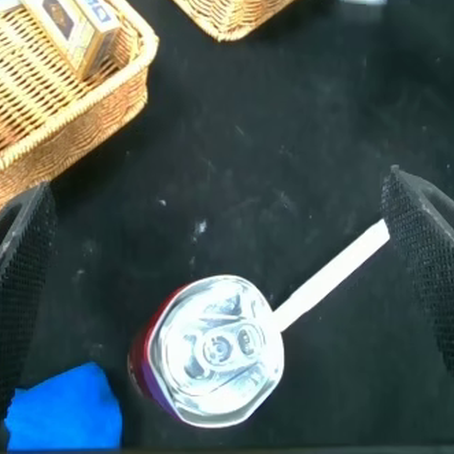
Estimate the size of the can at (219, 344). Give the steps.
Real size ≈ 5.7 cm
Edges: (166, 411), (261, 293)
Size in pixels = √((261 - 166)² + (411 - 293)²) = 151 px
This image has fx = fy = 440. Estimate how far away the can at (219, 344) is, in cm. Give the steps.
Depth = focal length · real size / size in pixels = 440 · 5.7 / 151 = 16.6 cm
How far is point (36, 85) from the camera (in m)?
0.350
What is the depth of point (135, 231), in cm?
33.0
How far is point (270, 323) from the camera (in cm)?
17.4
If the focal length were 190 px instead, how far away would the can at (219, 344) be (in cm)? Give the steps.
Depth = focal length · real size / size in pixels = 190 · 5.7 / 151 = 7.2 cm
